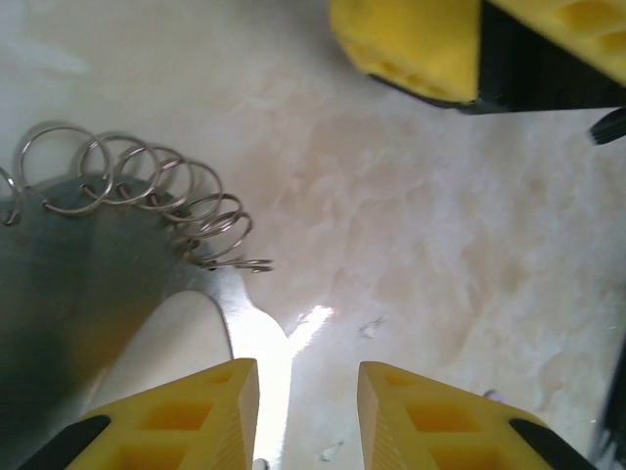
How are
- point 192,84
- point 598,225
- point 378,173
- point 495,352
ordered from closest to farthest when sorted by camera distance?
point 192,84
point 378,173
point 495,352
point 598,225

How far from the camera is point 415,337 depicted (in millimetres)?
184

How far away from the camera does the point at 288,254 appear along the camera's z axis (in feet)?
0.491

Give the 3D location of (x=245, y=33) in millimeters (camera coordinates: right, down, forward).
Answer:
(-23, -78, 146)

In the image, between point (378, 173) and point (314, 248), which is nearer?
point (314, 248)

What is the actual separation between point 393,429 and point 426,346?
0.136 meters

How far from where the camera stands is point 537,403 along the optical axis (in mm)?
240

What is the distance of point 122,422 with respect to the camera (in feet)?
0.207

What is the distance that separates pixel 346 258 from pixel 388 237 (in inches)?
1.07

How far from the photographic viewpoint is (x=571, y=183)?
287 millimetres

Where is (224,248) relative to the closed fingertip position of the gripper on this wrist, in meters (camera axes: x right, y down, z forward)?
(-0.030, -0.031, 0.042)

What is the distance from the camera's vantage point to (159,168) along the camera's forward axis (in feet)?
0.411

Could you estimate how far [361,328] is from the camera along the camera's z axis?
0.547ft

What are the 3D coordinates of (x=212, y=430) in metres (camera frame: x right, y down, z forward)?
(-0.015, 0.031, 0.061)

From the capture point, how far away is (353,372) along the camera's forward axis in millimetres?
163

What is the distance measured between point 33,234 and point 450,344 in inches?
7.28

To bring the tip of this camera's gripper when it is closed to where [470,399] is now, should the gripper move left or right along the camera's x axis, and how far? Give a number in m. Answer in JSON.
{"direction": "right", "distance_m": 0.030}

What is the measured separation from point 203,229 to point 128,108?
0.148 feet

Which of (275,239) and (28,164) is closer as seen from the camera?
(28,164)

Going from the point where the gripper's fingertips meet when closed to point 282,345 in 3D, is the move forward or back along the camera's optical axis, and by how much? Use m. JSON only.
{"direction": "forward", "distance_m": 0.051}

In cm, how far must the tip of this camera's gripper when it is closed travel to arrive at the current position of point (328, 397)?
6.8

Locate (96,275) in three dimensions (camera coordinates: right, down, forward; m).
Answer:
(-0.062, 0.011, 0.113)

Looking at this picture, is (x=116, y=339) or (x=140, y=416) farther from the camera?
(x=116, y=339)

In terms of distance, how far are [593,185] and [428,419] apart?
1.061 ft

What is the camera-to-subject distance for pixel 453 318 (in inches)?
7.89

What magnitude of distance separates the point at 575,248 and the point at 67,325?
0.321m

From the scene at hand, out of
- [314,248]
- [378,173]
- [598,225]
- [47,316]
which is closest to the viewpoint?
[47,316]
